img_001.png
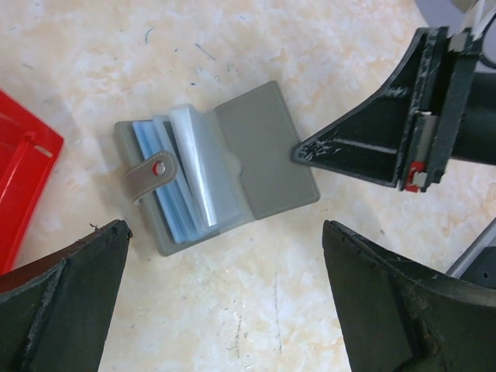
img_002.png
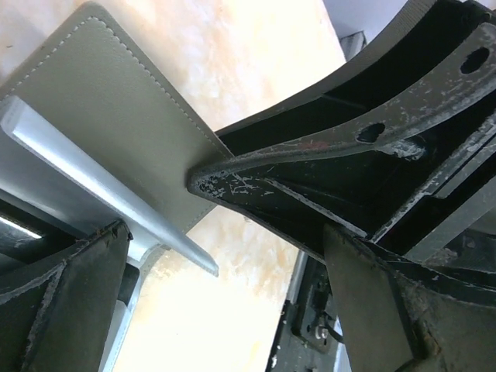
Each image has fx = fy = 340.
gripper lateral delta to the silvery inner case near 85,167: 4.1 cm left.
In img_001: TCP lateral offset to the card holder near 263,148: 3.3 cm right.
